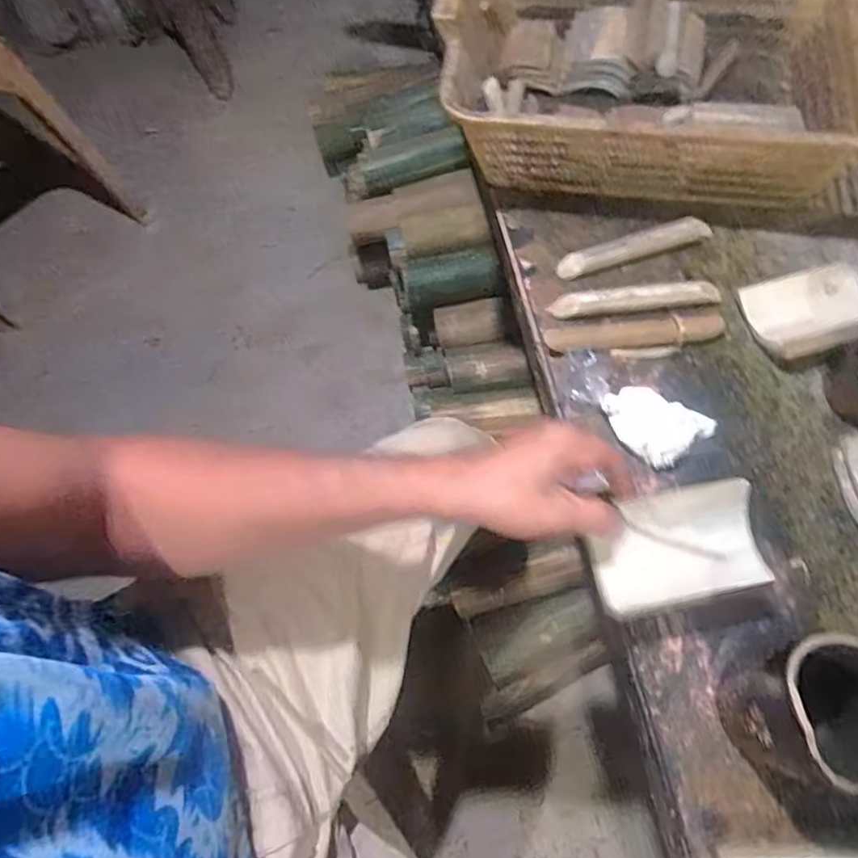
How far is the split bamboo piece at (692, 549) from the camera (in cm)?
43.1
